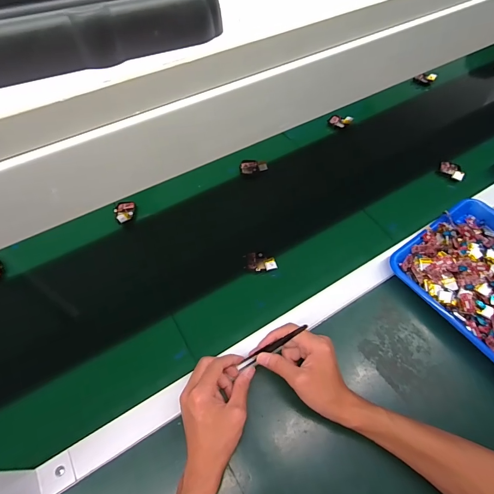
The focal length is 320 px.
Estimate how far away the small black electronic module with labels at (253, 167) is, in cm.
68.8
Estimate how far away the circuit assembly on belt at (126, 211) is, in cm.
62.1
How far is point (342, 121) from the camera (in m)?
0.764
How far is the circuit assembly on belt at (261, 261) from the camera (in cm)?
56.1
